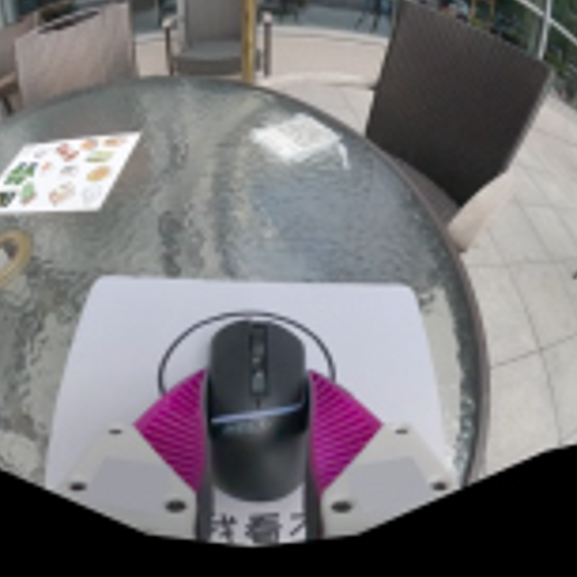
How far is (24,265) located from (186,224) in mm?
171

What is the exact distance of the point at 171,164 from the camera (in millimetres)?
341

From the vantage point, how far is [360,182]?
347 mm

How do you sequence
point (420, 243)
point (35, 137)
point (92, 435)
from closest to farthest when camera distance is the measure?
1. point (92, 435)
2. point (420, 243)
3. point (35, 137)

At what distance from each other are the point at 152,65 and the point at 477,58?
194.5 cm

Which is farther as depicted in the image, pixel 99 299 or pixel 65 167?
pixel 65 167

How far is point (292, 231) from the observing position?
0.970 feet

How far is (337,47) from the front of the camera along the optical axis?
2.114 m

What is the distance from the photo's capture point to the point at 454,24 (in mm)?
600

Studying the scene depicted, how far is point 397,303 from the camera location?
0.857 feet

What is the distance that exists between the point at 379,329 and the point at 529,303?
147.2 centimetres

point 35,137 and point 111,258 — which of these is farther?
point 35,137

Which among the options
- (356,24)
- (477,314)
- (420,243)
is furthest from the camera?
(356,24)

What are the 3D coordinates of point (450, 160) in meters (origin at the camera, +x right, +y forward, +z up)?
(0.478, 0.815, 0.349)

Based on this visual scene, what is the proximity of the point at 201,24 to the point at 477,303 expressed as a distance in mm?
2348

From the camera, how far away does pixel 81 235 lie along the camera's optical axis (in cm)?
26.9

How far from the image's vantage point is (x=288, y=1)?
6.053ft

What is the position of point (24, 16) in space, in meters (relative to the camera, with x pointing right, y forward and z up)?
(-2.260, 1.312, 2.304)

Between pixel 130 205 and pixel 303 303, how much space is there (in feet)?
0.652

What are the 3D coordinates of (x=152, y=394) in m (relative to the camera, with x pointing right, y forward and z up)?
(-0.088, 0.200, -0.073)

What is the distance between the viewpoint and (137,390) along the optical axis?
7.88 inches

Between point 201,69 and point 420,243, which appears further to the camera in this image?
point 201,69

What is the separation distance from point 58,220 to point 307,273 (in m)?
0.259
